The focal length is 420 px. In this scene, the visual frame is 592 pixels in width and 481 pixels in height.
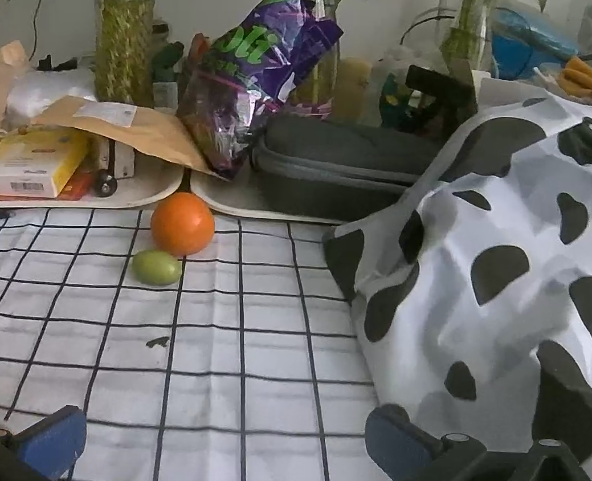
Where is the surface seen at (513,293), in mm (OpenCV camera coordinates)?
(151, 30, 266)

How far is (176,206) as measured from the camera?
323 mm

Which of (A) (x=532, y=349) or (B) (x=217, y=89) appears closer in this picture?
(A) (x=532, y=349)

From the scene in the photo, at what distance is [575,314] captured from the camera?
0.23 m

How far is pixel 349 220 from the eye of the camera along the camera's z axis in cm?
39.0

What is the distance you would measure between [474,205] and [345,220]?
0.13 metres

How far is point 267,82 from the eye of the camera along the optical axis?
415mm

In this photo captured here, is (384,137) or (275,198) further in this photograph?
(384,137)

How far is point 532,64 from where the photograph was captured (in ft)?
2.67

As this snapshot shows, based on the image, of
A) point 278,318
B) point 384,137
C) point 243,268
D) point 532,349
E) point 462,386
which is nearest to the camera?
point 532,349

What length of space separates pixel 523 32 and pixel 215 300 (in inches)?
36.72

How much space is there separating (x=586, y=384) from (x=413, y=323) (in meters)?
0.12

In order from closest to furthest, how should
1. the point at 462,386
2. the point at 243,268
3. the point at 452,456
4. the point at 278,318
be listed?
the point at 452,456 → the point at 462,386 → the point at 278,318 → the point at 243,268

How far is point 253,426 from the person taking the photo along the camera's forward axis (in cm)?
22.4

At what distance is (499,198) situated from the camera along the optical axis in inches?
11.96

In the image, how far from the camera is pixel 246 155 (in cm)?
43.3

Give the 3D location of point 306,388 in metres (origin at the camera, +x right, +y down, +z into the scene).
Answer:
(0.008, 0.091, 0.254)

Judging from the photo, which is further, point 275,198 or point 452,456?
point 275,198

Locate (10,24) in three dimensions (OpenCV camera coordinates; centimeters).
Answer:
(-67.7, -58.8, 80.3)

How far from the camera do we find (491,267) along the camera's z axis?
0.896ft

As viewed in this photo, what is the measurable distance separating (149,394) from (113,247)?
15.7 cm

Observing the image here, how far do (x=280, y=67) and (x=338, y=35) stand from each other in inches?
3.25

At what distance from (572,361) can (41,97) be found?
1.869ft
